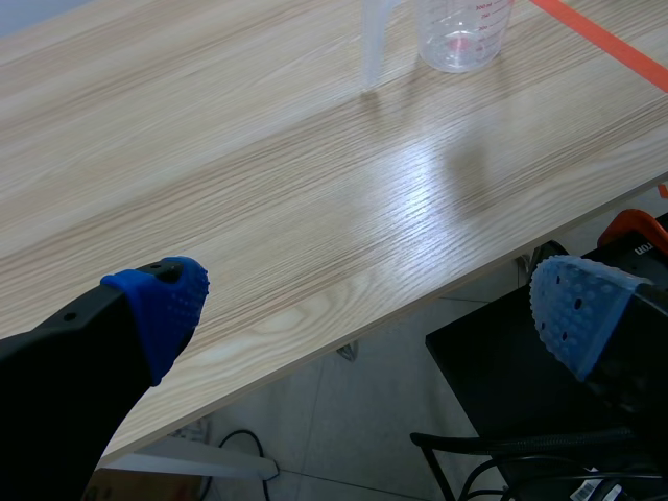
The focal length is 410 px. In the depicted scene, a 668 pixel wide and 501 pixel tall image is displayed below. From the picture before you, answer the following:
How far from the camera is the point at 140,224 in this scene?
34.3 centimetres

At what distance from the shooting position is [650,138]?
301 mm

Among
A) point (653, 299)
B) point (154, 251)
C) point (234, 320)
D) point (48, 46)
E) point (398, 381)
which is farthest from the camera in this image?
point (398, 381)

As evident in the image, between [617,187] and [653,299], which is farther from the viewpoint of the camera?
[617,187]

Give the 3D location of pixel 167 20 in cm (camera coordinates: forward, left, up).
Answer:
(49.9, 20.9, 29.3)

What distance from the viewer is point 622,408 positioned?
0.082 meters

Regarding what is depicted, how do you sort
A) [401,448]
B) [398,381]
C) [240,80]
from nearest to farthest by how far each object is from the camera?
[240,80] < [401,448] < [398,381]

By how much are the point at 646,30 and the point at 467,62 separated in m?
0.158

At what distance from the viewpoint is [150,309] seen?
0.089 m

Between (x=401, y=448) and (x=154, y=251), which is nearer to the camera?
(x=154, y=251)

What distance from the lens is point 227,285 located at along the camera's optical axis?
30.0 cm

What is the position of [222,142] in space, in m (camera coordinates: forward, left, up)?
(0.375, 0.105, 0.106)

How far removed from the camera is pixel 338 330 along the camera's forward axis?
270mm

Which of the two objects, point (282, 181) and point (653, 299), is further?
point (282, 181)

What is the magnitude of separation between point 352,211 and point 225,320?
12.3 centimetres

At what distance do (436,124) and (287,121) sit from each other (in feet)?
0.437

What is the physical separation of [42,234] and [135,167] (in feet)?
0.321

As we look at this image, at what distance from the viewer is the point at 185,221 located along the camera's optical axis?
0.336 meters

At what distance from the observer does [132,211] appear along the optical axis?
352 mm

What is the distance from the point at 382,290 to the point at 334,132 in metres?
0.158

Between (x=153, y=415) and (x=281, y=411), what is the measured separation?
0.747 m

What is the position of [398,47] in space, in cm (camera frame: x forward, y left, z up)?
(39.8, -5.9, 20.6)

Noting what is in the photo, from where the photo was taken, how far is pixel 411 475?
2.803 ft
